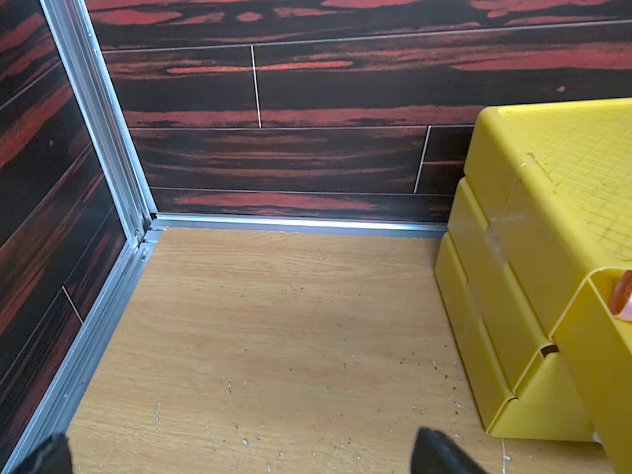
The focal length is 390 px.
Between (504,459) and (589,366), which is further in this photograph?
(504,459)

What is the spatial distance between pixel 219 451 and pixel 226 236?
306mm

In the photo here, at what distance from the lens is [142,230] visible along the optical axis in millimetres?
620

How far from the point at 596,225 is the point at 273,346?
32.3 cm

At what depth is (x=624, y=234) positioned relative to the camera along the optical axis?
29.4 cm

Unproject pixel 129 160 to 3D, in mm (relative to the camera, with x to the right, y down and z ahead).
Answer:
(-289, -111, 557)

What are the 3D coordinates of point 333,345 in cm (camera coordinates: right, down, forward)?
(1.7, 12.2, 48.3)

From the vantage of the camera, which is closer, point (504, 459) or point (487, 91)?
point (504, 459)

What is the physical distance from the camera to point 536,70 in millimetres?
483

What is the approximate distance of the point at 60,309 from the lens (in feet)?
1.517

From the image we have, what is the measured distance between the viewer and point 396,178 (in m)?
0.585

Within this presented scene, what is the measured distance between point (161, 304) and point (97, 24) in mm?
353

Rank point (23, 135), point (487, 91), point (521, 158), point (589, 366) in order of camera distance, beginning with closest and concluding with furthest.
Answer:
point (589, 366), point (521, 158), point (23, 135), point (487, 91)

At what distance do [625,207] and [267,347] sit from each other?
0.344 m

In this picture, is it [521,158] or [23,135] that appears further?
[23,135]

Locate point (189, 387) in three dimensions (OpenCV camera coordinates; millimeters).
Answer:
(-147, 163, 432)

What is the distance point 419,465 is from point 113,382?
0.440 meters

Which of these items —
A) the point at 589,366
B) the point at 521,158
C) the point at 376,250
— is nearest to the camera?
the point at 589,366

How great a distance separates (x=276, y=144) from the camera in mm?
548

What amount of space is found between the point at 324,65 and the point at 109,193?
0.365 m

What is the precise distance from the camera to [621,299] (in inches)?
12.36

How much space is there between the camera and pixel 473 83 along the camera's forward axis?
0.492m

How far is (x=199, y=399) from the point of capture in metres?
0.424
